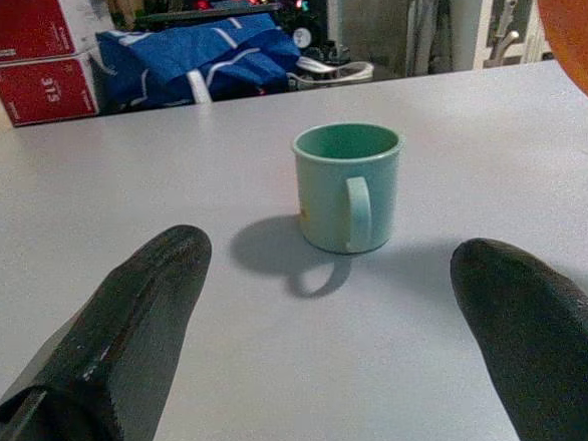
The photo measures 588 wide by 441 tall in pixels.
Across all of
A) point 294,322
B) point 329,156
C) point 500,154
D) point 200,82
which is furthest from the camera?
point 200,82

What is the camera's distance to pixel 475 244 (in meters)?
0.092

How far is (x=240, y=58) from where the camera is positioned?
0.774 metres

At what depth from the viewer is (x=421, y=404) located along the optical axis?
20.2 centimetres

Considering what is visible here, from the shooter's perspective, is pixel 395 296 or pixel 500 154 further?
pixel 500 154

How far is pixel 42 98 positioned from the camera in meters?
0.735

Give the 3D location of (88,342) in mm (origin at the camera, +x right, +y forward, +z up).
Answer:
(-30, 60, -18)

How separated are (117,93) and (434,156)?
24.18 inches

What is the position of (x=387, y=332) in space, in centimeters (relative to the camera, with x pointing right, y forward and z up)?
(5.6, 24.3, -6.7)

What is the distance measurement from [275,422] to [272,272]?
119 mm

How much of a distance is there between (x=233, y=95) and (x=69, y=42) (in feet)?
0.955

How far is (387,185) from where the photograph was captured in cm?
29.5

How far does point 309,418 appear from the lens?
0.659 ft

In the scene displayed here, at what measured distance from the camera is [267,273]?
0.302 m

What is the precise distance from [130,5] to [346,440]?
1204 millimetres

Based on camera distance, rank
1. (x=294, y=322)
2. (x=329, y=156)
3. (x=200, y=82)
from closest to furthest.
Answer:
(x=294, y=322) → (x=329, y=156) → (x=200, y=82)

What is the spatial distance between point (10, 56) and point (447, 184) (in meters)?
0.736

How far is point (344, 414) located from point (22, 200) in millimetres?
428

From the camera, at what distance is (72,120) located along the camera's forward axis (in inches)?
28.06

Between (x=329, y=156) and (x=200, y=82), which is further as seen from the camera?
(x=200, y=82)

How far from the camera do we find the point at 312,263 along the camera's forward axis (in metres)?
0.308

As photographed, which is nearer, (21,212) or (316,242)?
(316,242)

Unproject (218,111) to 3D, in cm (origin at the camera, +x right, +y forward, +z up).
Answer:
(-12.8, 69.9, 18.5)
